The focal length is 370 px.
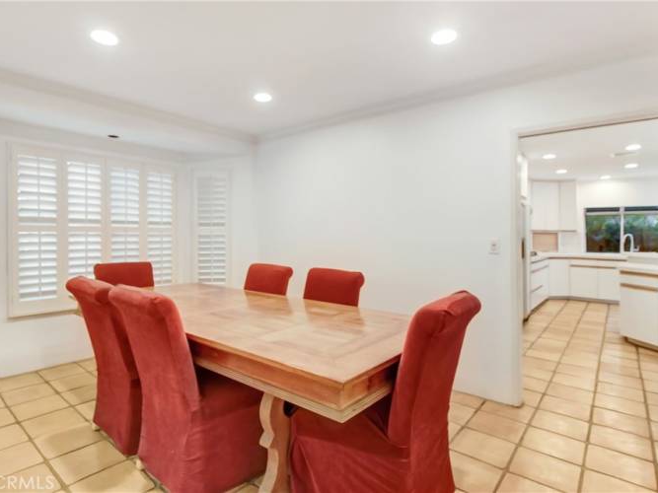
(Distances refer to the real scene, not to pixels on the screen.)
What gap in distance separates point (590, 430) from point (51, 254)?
14.9 ft

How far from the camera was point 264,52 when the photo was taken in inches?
93.3

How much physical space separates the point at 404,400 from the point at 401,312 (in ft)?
6.58

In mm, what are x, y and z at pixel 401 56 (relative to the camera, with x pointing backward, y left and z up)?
(-2448, -467, 1243)

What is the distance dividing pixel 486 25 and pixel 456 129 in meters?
0.97

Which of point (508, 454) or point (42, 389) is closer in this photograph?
point (508, 454)

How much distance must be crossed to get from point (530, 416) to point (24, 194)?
451 cm

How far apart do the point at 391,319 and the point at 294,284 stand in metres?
2.22

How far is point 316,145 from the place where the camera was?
3920 millimetres

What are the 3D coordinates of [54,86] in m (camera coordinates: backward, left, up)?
(-2.75, 2.11, 1.23)

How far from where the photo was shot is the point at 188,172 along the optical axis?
457 cm

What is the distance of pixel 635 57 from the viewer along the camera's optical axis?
7.77 feet

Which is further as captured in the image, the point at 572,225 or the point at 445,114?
the point at 572,225

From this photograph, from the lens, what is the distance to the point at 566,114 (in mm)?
2584

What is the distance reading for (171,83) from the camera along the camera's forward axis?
2803mm

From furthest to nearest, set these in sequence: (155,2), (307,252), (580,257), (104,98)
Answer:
(580,257)
(307,252)
(104,98)
(155,2)

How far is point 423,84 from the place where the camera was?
290 cm

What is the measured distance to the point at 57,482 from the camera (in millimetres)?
1817

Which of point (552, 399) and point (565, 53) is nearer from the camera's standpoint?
point (565, 53)

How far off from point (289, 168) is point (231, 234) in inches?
45.3

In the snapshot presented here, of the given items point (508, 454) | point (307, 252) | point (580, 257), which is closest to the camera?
point (508, 454)

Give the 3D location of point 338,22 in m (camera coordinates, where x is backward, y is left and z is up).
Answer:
(-2.04, -0.05, 1.24)

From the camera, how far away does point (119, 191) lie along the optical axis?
3.93 m
